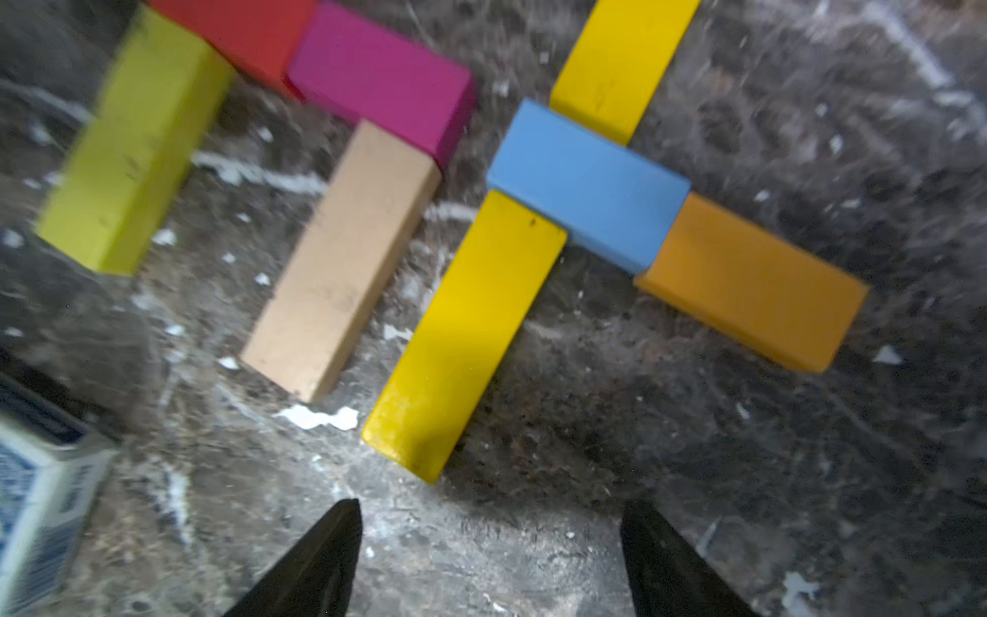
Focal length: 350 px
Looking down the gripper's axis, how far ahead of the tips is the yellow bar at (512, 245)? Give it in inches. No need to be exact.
2 in.
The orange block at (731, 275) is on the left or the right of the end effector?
Right.
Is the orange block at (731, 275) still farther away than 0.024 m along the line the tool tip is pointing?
Yep.
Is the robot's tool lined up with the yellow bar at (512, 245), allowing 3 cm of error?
Nope.
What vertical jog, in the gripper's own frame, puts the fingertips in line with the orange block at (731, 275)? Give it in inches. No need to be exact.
2 in up.
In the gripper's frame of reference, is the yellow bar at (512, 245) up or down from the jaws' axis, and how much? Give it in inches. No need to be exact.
2 in up.
